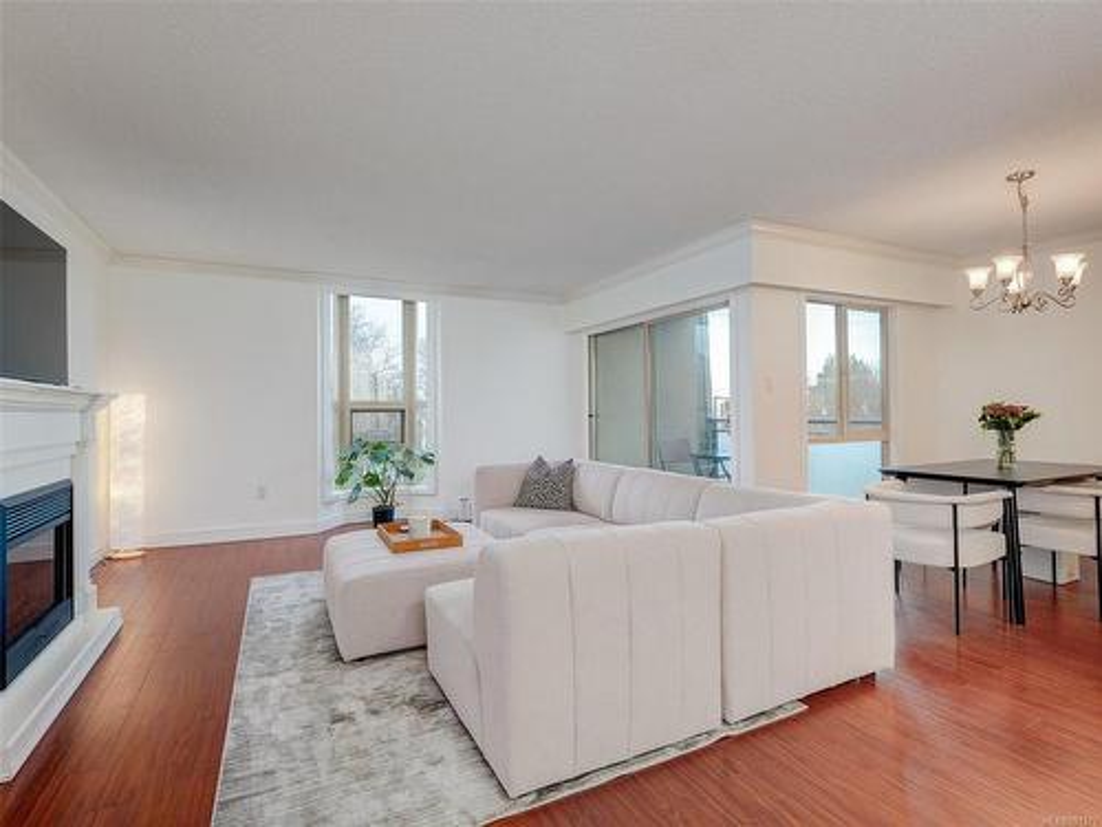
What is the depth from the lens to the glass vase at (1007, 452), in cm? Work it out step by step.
Opposite edges: (1006, 430), (1006, 470)
Real span parallel to the image plane ≈ 25.9 cm
Apparent span = 470 - 430 = 40 px
Focal length ≈ 570 px
Depth = focal length · real span / apparent span = 570 · 25.9 / 40 = 369.1 cm
